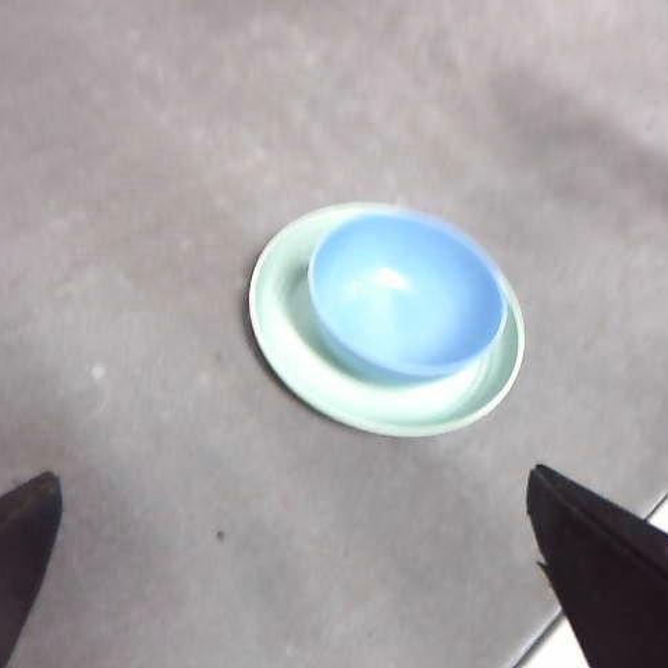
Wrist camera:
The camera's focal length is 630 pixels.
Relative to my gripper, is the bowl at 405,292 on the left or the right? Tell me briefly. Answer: right
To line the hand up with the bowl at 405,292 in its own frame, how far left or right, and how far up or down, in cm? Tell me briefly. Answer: Go 8.3 centimetres right and 7.0 centimetres down.
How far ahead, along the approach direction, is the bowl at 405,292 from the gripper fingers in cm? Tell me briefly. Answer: 36.6 centimetres from the fingertips.
